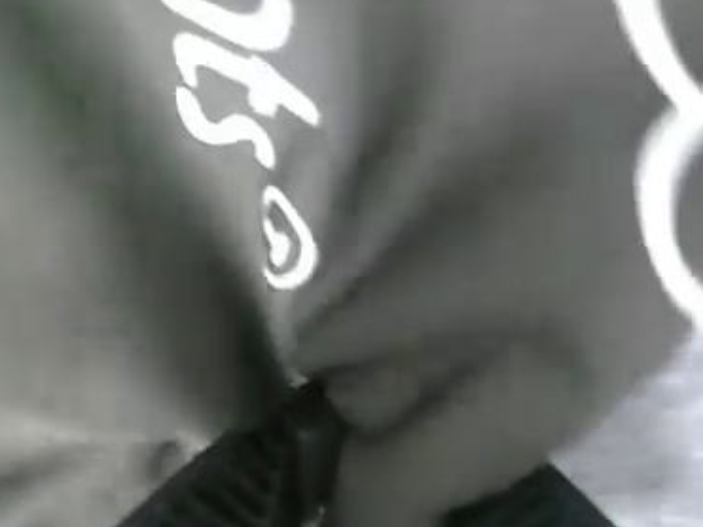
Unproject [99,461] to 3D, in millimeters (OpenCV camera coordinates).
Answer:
(-43, 34, 153)

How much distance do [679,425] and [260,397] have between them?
0.073 m

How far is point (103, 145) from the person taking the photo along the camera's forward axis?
4.72 inches

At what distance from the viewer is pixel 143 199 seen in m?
0.124

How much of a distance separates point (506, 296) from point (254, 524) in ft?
0.143

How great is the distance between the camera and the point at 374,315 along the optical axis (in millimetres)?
121

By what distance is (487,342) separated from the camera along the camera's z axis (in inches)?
4.59

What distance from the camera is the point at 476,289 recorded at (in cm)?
11.5

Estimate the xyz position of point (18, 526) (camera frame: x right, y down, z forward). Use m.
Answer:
(-0.060, 0.048, 0.162)

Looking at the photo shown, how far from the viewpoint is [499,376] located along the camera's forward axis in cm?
11.7

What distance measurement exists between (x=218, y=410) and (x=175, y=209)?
0.035 meters

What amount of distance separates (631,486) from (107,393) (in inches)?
3.73

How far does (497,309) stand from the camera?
0.378 feet

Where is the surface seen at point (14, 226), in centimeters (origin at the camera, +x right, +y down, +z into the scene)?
(-4.8, -0.5, 12.8)

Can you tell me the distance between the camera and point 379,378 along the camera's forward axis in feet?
0.400

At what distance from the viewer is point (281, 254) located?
123mm
